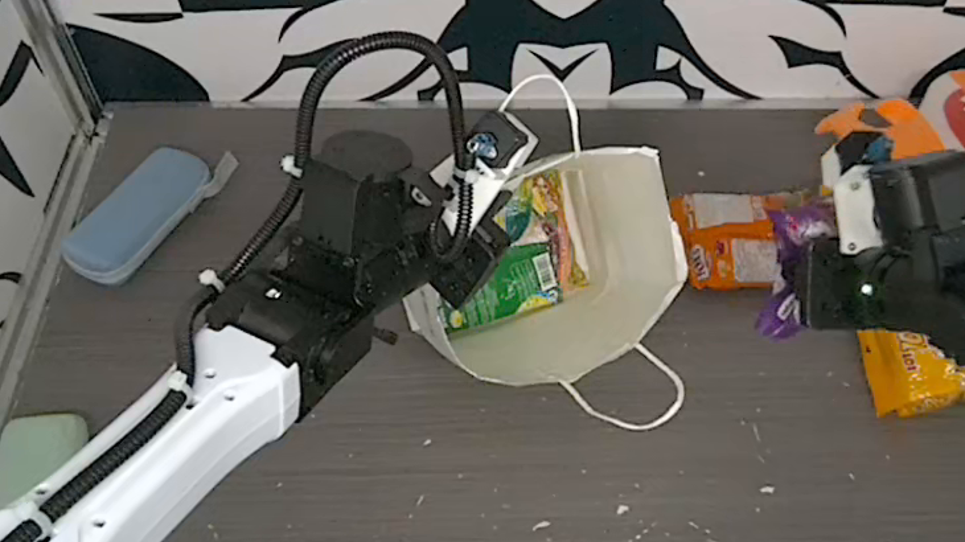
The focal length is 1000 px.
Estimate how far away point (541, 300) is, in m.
1.03
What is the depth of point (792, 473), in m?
0.94
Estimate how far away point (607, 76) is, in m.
1.26
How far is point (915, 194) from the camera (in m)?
0.63
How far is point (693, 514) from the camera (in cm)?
91.0
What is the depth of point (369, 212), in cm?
61.4
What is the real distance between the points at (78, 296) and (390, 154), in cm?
59.1
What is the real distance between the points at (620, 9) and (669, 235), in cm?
42.6
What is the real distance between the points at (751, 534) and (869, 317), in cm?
28.7
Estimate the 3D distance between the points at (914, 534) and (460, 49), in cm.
72.1
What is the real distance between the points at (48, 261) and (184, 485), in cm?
74.3
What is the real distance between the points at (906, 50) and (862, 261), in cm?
59.9
